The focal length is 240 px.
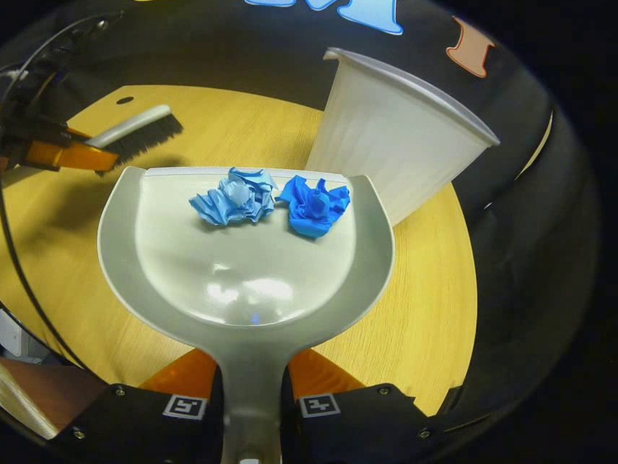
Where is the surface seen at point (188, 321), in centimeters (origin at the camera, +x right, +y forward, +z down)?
(-6.6, 11.3, 5.8)

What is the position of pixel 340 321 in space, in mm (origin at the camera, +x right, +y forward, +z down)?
(20, 125, 55)

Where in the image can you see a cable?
[5, 222]

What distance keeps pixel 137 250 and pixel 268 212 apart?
3.72 inches

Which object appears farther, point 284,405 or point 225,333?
point 225,333

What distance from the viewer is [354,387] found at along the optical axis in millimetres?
80

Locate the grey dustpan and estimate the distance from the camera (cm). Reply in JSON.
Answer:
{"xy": [241, 276], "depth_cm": 14.2}

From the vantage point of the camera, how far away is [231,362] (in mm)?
92

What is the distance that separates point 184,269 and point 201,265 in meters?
0.011

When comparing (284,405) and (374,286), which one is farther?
(374,286)

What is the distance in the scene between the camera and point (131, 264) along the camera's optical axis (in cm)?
11.3

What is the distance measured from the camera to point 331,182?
0.189m

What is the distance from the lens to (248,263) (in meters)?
0.147

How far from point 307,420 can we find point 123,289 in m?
0.113

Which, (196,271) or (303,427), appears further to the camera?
(196,271)

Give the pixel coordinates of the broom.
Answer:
(136, 133)

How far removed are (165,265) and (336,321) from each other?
4.44 inches

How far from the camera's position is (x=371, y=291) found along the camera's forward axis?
13.6 cm

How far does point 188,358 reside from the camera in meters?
0.090

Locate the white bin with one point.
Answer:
(390, 146)

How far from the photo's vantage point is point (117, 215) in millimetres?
113
